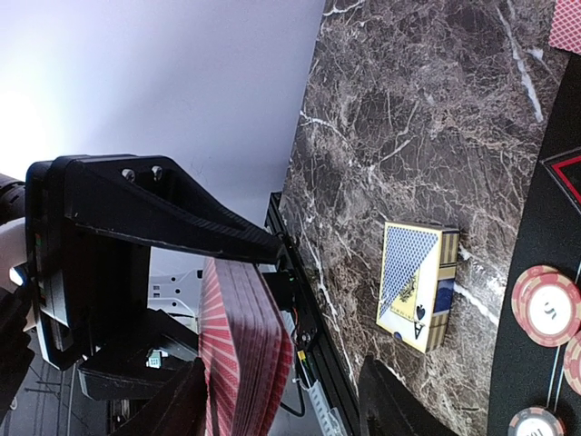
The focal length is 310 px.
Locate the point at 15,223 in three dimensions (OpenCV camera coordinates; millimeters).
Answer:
(-109, 2, 95)

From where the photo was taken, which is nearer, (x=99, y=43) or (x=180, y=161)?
(x=99, y=43)

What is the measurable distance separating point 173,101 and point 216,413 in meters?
0.48

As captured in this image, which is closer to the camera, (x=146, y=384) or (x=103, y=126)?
(x=146, y=384)

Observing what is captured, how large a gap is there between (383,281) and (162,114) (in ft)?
1.38

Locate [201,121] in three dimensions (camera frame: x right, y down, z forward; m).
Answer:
(-0.134, -0.163, 0.494)

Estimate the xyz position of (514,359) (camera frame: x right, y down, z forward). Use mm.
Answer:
(139, 84, 137)

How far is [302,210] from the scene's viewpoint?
0.47m

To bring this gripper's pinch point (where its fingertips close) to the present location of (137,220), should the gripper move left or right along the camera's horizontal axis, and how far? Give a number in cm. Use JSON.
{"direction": "left", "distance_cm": 4.8}

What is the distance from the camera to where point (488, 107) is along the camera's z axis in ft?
0.53

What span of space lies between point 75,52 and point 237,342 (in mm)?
514

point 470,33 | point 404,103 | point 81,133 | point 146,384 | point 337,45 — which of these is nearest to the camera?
point 146,384

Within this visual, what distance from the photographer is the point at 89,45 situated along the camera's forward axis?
0.36 meters

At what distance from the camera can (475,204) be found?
18.0cm

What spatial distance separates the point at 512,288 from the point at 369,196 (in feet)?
0.58

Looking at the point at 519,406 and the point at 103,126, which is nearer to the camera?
the point at 519,406

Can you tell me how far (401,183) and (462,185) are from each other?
6.9cm

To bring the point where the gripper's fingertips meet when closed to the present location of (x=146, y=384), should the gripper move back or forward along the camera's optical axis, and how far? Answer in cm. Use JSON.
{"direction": "forward", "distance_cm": 1.9}

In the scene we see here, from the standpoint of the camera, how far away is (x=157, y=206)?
0.10 m

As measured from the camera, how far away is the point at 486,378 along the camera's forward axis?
0.16 meters

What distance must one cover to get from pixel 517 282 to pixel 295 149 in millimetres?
408

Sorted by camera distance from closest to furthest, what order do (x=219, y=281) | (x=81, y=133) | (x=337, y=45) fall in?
(x=219, y=281), (x=337, y=45), (x=81, y=133)

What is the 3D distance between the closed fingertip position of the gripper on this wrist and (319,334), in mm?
331

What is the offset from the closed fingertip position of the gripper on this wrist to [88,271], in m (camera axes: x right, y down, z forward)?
(-0.081, -0.030, 0.018)

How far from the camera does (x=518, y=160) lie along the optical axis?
0.14 meters

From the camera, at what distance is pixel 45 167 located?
0.09 metres

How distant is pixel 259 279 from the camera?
97 mm
